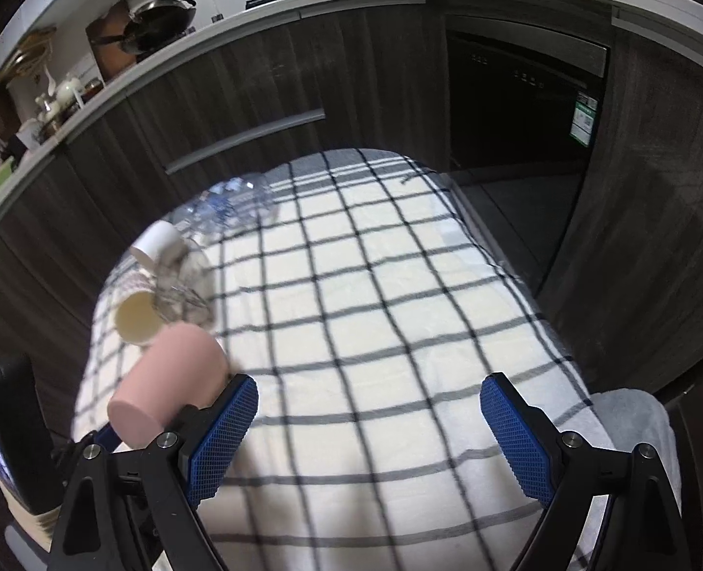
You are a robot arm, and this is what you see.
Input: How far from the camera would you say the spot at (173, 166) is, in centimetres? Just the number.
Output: 87.8
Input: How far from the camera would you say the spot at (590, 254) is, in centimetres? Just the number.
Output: 40.7
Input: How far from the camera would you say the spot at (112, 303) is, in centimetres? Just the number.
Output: 38.7
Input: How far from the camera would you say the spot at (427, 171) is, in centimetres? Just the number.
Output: 41.5
